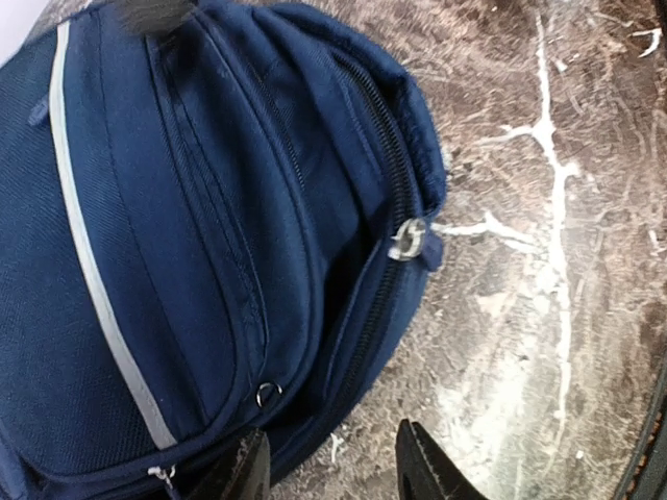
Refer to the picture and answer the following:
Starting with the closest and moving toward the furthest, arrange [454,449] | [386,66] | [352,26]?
[386,66], [454,449], [352,26]

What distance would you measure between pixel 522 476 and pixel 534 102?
0.213 m

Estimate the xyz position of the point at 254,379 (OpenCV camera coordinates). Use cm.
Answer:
(-2.3, 4.3, 11.2)

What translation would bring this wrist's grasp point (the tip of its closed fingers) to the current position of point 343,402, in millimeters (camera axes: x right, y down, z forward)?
(4, -2, 23)

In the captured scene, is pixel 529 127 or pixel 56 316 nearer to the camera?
pixel 56 316

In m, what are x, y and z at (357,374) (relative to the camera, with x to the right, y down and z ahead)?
(0.011, 0.041, 0.115)

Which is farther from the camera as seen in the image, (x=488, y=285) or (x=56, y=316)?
(x=488, y=285)

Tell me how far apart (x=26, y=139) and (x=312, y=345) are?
0.162 metres

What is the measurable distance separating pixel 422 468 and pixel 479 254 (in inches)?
4.90

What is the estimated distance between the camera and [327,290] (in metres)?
0.121

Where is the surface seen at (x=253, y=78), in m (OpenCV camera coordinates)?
(-0.027, -0.067, 0.126)

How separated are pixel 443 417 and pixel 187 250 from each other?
14.3cm

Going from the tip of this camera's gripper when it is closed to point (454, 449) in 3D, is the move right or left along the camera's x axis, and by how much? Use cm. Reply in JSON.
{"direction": "right", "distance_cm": 6.5}

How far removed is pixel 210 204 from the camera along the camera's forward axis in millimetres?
120

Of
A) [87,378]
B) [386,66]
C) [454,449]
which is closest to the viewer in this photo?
[87,378]

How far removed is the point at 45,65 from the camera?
12.9 cm

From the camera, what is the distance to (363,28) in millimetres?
201

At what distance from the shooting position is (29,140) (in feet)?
0.405

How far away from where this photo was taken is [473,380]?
161 mm

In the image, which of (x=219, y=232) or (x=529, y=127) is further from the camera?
(x=529, y=127)

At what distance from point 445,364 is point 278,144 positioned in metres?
0.129

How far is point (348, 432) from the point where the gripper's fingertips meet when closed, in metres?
0.087

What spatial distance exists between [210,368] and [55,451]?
0.090 metres

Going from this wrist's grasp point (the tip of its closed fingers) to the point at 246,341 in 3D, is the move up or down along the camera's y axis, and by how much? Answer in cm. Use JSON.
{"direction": "up", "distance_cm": 2.5}

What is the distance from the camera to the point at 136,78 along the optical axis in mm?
126

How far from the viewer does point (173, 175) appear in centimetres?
12.1

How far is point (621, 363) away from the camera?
0.473 ft
